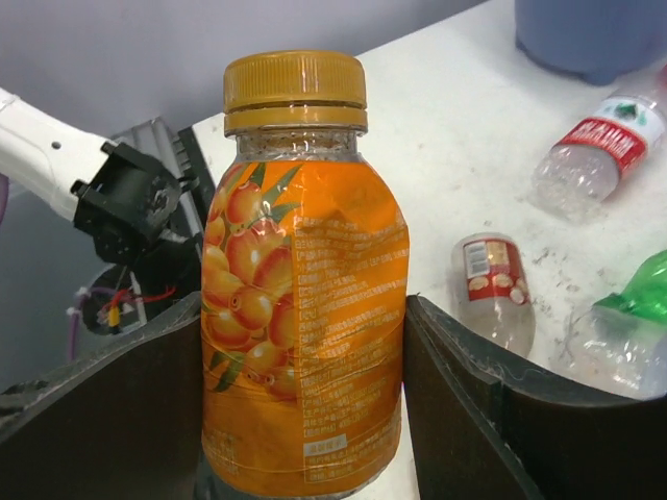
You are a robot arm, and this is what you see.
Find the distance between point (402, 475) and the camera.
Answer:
9.4 cm.
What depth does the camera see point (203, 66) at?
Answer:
It's about 63.7 cm away.
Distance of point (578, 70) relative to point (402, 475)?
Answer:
59.8 cm
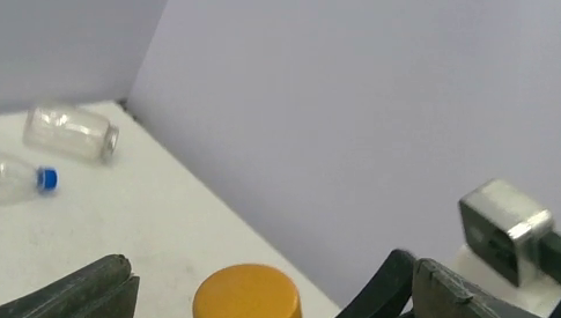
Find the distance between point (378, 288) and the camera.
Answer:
27.3 cm.
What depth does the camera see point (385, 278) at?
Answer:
It's about 27.7 cm away.
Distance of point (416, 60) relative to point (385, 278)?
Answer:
54.2 cm
